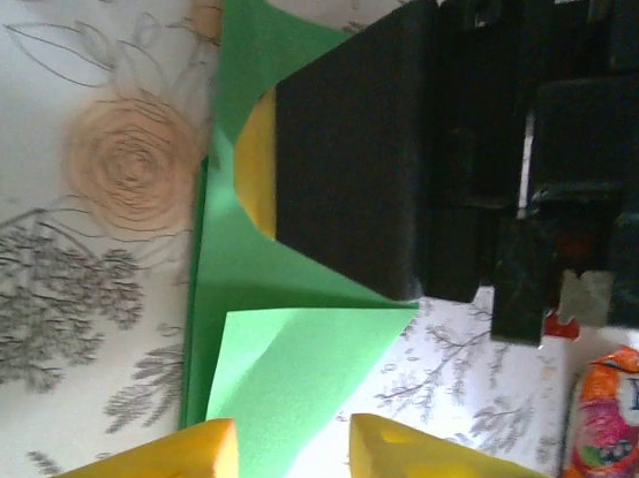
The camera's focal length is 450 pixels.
Query: I'm teleoperating. How do I nudge the gripper in its own frame to get to the snack packet?
A: right: 0.185 meters, up: 0.146 meters, forward: 0.115 meters
B: left: 0.185 meters, up: 0.146 meters, forward: 0.115 meters
C: left: 0.185 meters, down: 0.146 meters, forward: 0.115 meters
D: right: 0.185 meters, down: 0.146 meters, forward: 0.115 meters
Result: D
Query: Along the line the hand is pointing, how far ahead of the fingertips does the green sheet at 290,365 lie?
A: 0.062 meters
B: 0.110 meters
Result: A
